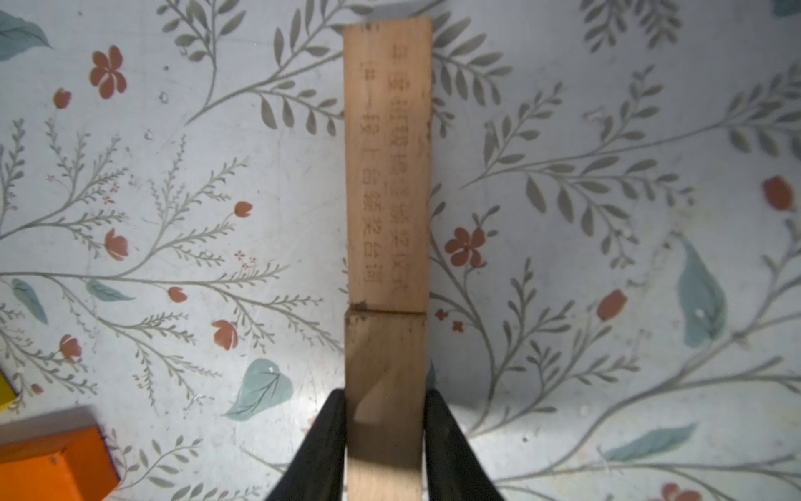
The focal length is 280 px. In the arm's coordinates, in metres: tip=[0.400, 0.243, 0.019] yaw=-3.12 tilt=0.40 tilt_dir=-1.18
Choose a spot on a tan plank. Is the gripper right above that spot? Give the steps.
Tan plank: at (388, 47)
Going straight down, the gripper lands at: (389, 406)
Gap right in the picture ≈ 0.000 m
Gap up in the picture ≈ 0.101 m
Picture right, in the arm's axes = (cos(yaw), sin(yaw)) = (cos(-3.12), sin(-3.12)) = (-1.000, -0.022)
Picture up, in the arm's axes = (-sin(yaw), cos(yaw)) = (0.022, -1.000)
Move = gap right · picture right + gap up · picture up = 0.000 · (-1.000, -0.022) + 0.101 · (0.022, -1.000) = (0.002, -0.101) m
Goal = tip + move = (0.400, 0.243) + (0.002, -0.101) = (0.402, 0.142) m
Length of the move = √(0.002² + (-0.101)²) = 0.101 m
Lined up (within 0.02 m)? 0.101 ≥ 0.02, so no
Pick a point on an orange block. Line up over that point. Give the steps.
Orange block: at (59, 466)
Going straight down, the gripper lands at: (389, 406)
Gap right in the picture ≈ -0.137 m
Gap up in the picture ≈ -0.037 m
Picture right, in the arm's axes = (cos(yaw), sin(yaw)) = (cos(-3.12), sin(-3.12)) = (-1.000, -0.022)
Picture up, in the arm's axes = (-sin(yaw), cos(yaw)) = (0.022, -1.000)
Move = gap right · picture right + gap up · picture up = -0.137 · (-1.000, -0.022) + (-0.037) · (0.022, -1.000) = (0.136, 0.040) m
Goal = tip + move = (0.400, 0.243) + (0.136, 0.040) = (0.536, 0.283) m
Length of the move = √(0.136² + 0.040²) = 0.142 m
Lined up before the move (within 0.02 m)? 0.142 ≥ 0.02, so no
